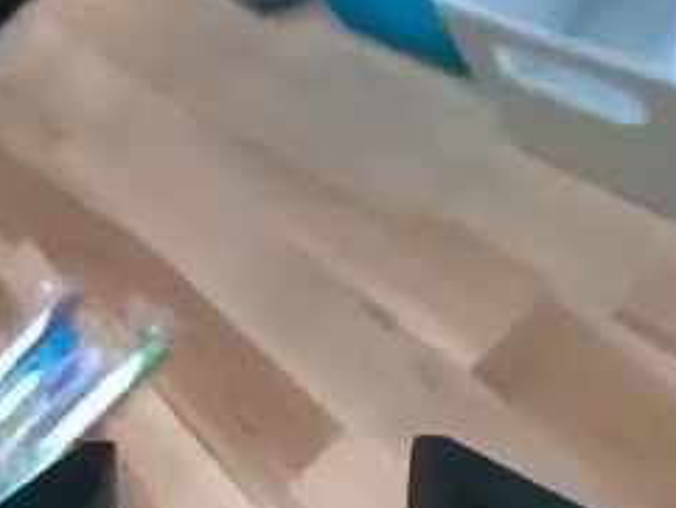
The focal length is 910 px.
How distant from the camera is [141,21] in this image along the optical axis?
555 mm

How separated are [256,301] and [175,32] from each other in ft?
0.725

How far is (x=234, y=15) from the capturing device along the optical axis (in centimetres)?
51.6

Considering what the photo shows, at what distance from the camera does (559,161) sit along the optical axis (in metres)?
0.358

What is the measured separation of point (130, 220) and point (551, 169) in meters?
0.202

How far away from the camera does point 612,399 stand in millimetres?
298

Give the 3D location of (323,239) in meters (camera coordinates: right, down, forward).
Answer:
(-0.007, -0.006, 0.387)

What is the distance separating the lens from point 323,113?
43.5 centimetres

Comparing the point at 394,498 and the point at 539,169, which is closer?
the point at 394,498

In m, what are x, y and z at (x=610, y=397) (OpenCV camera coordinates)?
(0.083, 0.045, 0.299)

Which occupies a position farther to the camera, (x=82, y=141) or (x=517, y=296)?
(x=82, y=141)

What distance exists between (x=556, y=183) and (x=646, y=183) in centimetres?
4.2

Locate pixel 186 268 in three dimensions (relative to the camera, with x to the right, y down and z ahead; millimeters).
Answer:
(-70, 6, 411)

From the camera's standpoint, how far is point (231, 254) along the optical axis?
405 mm

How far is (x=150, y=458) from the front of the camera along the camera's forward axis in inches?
13.94

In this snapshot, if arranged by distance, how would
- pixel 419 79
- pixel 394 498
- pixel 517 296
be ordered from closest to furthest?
1. pixel 394 498
2. pixel 517 296
3. pixel 419 79

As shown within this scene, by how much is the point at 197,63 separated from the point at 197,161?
0.077 metres

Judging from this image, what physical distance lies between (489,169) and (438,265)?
0.046 meters

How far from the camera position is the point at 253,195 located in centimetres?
42.2

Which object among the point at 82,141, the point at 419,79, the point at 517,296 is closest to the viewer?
the point at 517,296

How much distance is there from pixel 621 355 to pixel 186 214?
21.1cm

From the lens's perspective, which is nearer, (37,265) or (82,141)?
(37,265)

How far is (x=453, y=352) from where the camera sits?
0.331 meters
